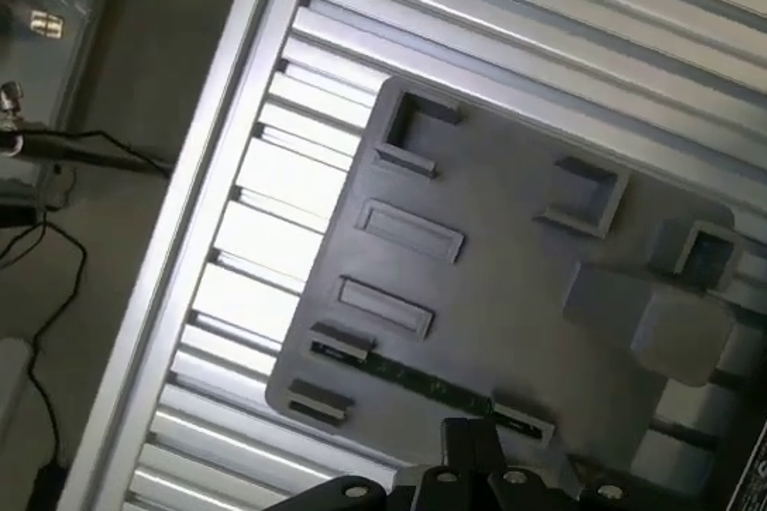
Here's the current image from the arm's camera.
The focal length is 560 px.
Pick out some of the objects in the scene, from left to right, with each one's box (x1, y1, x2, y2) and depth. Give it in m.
1. gray plastic tray: [266, 79, 737, 469], 0.310 m
2. green RAM module: [310, 342, 541, 440], 0.308 m

